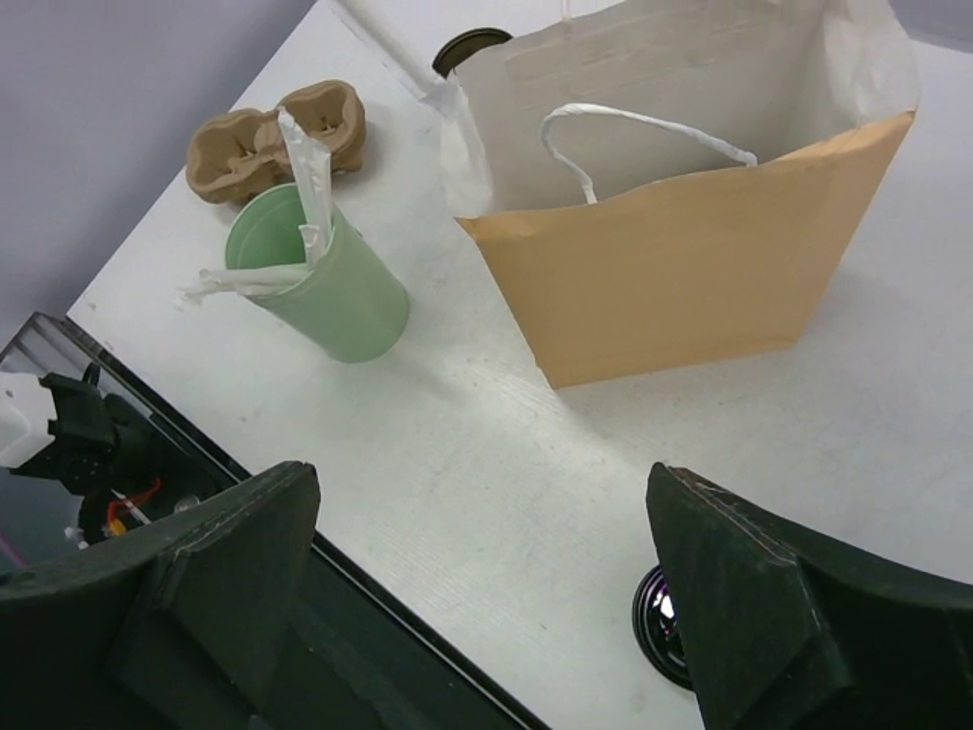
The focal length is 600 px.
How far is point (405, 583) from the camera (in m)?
0.520
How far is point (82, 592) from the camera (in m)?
0.062
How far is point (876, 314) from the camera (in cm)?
49.1
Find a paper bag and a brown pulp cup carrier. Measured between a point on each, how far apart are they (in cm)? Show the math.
Paper bag: pixel (701, 257), depth ≈ 34.6 cm
Brown pulp cup carrier: pixel (237, 160), depth ≈ 71.9 cm
Offset across the image ≈ 46.1 cm
Depth offset = 71.9 - 34.6 = 37.3 cm
Distance = √(offset across the image² + depth offset²) = √(46.1² + 37.3²) = 59.3 cm
